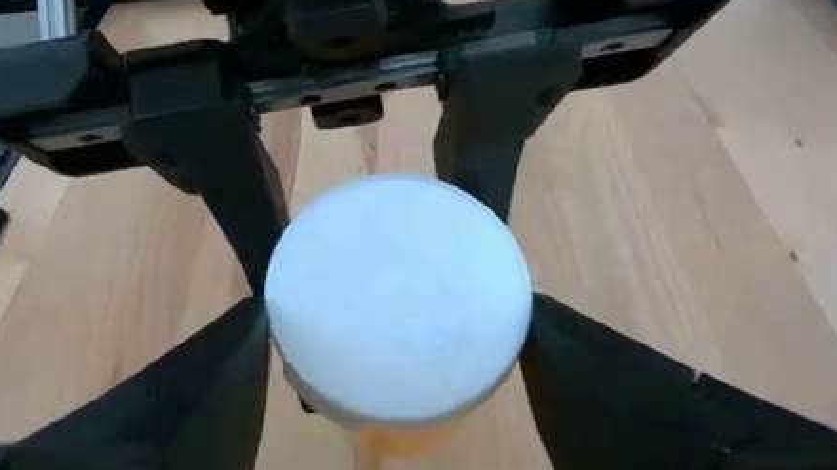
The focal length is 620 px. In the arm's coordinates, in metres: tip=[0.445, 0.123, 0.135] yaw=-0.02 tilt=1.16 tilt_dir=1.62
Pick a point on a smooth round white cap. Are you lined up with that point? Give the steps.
Smooth round white cap: at (398, 278)
Where the gripper would land if lowered vertically: (390, 320)
Gap right in the image ≈ 0.002 m
Gap up in the image ≈ 0.002 m
Image right, in the arm's axes = (cos(yaw), sin(yaw)) = (cos(-0.02), sin(-0.02)) = (1.000, -0.020)
Image up, in the arm's axes = (-sin(yaw), cos(yaw)) = (0.020, 1.000)
Move = gap right × image right + gap up × image up = 0.002 × (1.000, -0.020) + 0.002 × (0.020, 1.000) = (0.002, 0.002) m
Goal = tip + move = (0.445, 0.123) + (0.002, 0.002) = (0.447, 0.125) m
Length of the move = √(0.002² + 0.002²) = 0.003 m
Lined up (within 0.02 m)? 0.003 < 0.02, so yes
